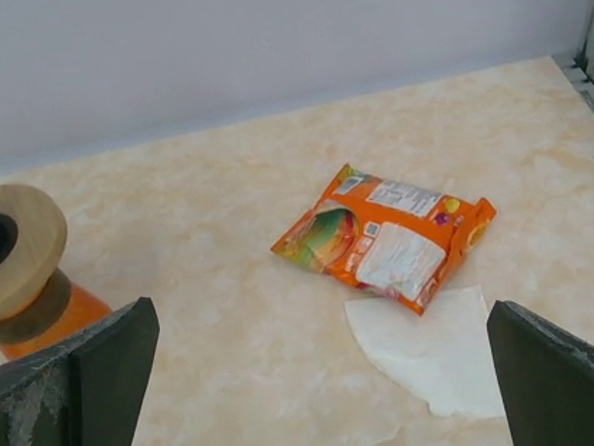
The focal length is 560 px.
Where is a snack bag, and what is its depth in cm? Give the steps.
Location: (391, 239)
Edge pixels: (318, 201), (461, 260)
Size in pixels = √((461 − 318)² + (260 − 201)²) = 155 px
Physical size ≈ 14.0 cm
Distance from the camera = focal length × physical size / size in pixels = 560 × 14.0 / 155 = 50.6 cm
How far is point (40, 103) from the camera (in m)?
0.608
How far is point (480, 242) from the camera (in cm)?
50.7
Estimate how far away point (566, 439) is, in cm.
10.2
